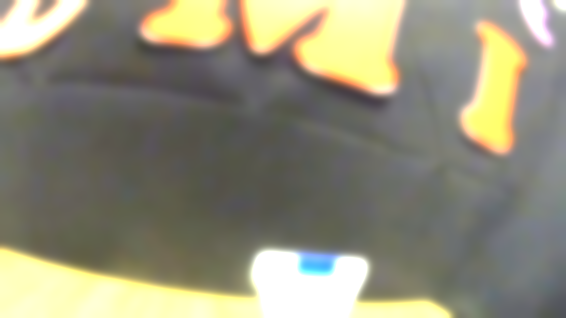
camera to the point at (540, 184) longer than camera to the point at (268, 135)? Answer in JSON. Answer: {"answer": true}
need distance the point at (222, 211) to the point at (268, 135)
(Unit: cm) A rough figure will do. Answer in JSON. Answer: {"answer_cm": 14}
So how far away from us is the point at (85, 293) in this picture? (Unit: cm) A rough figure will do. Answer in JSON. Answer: {"answer_cm": 32}
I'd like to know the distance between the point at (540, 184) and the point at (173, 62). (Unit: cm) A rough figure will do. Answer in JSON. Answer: {"answer_cm": 88}
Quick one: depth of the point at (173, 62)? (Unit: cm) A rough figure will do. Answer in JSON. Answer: {"answer_cm": 36}
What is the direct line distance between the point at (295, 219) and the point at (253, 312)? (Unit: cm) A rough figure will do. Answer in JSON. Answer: {"answer_cm": 19}
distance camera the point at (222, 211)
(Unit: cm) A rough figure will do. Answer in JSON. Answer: {"answer_cm": 39}
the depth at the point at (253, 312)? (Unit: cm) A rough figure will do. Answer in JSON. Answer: {"answer_cm": 39}
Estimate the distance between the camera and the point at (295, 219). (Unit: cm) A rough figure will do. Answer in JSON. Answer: {"answer_cm": 42}
